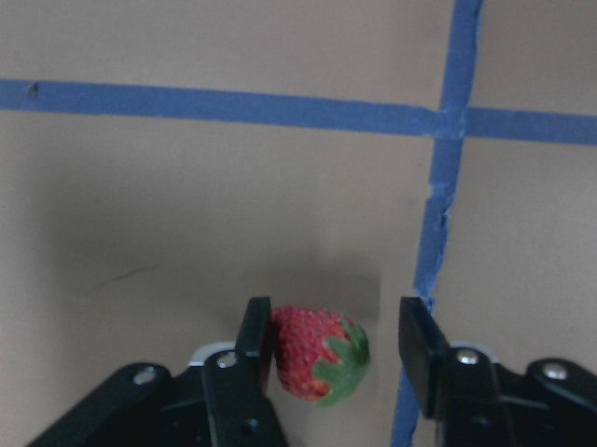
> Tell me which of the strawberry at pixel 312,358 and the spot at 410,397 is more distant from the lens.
The spot at 410,397.
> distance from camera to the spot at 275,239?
About 6.1 inches.
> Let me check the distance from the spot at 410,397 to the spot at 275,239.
About 3.3 inches.
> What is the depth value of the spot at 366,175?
About 5.9 inches.
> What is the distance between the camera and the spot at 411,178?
About 5.9 inches.
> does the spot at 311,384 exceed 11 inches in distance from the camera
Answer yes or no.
No.
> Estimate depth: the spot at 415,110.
About 5.6 inches.
